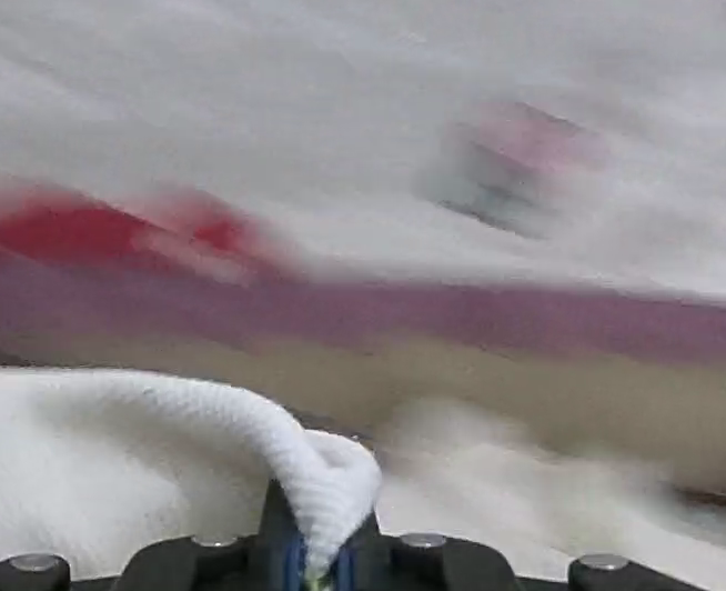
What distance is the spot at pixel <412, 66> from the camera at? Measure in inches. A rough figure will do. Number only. 16
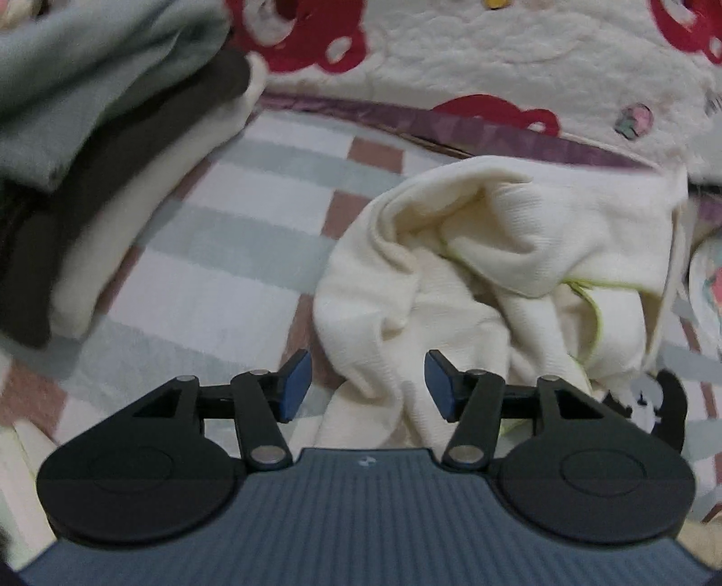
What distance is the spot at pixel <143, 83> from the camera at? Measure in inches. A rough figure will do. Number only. 7
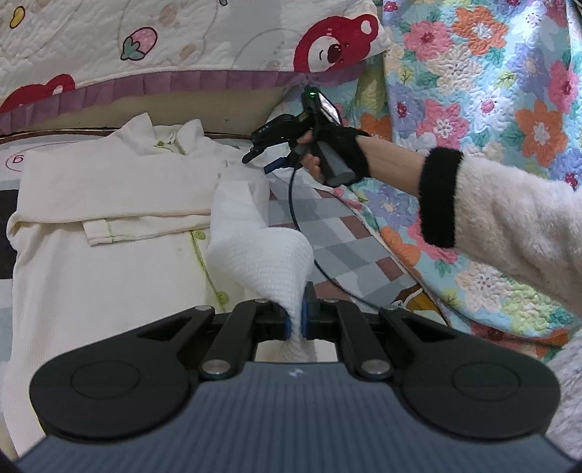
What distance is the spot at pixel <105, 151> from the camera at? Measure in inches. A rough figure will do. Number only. 16
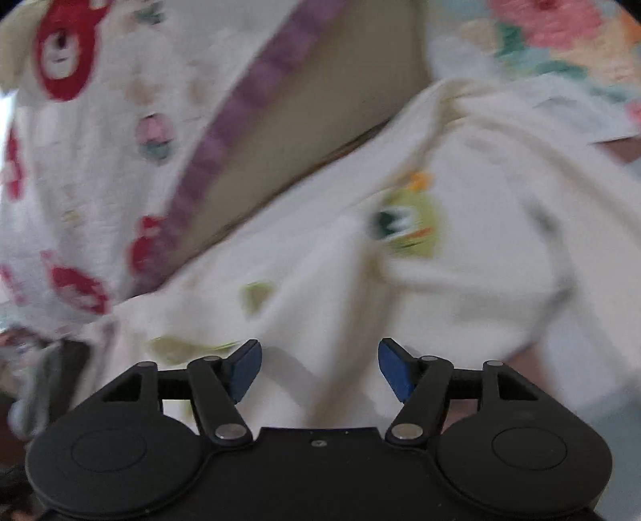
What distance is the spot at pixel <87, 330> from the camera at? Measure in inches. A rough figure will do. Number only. 24
